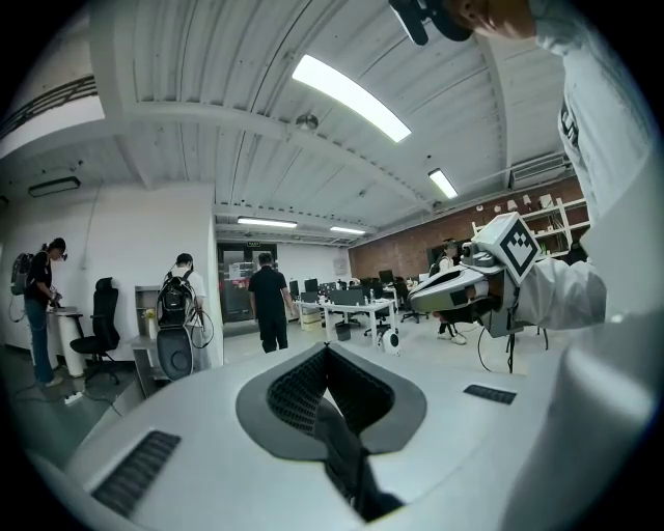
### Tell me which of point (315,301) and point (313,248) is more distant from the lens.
point (313,248)

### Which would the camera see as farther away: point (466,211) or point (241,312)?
point (241,312)

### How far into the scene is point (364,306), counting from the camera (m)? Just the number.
2.15

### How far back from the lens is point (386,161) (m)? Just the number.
1.99

